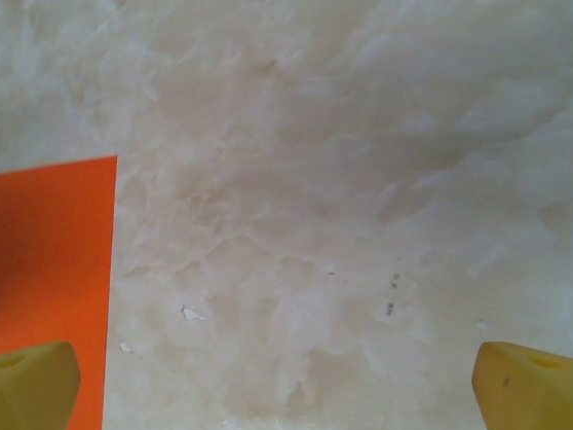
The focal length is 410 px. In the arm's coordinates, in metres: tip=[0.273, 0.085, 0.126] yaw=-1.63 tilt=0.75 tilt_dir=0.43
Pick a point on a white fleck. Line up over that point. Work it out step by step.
White fleck: at (190, 316)
Where the gripper would land: (370, 325)
Offset right in the picture ≈ -0.104 m
Offset up in the picture ≈ 0.002 m
Picture right, in the arm's axes = (cos(yaw), sin(yaw)) = (cos(-1.63), sin(-1.63)) = (-0.059, -0.998)
Picture up, in the arm's axes = (-sin(yaw), cos(yaw)) = (0.998, -0.059)
Move = offset right * picture right + offset up * picture up = -0.104 * (-0.059, -0.998) + 0.002 * (0.998, -0.059) = (0.008, 0.104) m
New position = tip + move = (0.273, 0.085) + (0.008, 0.104) = (0.281, 0.189) m
Length of the move = sqrt(0.008^2 + 0.104^2) = 0.104 m
Lined up before the move (within 0.02 m)? 0.104 >= 0.02, so no
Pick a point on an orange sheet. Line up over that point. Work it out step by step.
Orange sheet: at (29, 234)
Where the gripper would land: (370, 325)
Offset right in the picture ≈ -0.248 m
Offset up in the picture ≈ 0.057 m
Picture right, in the arm's axes = (cos(yaw), sin(yaw)) = (cos(-1.63), sin(-1.63)) = (-0.059, -0.998)
Picture up, in the arm's axes = (-sin(yaw), cos(yaw)) = (0.998, -0.059)
Move = offset right * picture right + offset up * picture up = -0.248 * (-0.059, -0.998) + 0.057 * (0.998, -0.059) = (0.072, 0.244) m
New position = tip + move = (0.273, 0.085) + (0.072, 0.244) = (0.345, 0.329) m
Length of the move = sqrt(0.072^2 + 0.244^2) = 0.254 m
Lined up before the move (within 0.02 m)? 0.254 >= 0.02, so no
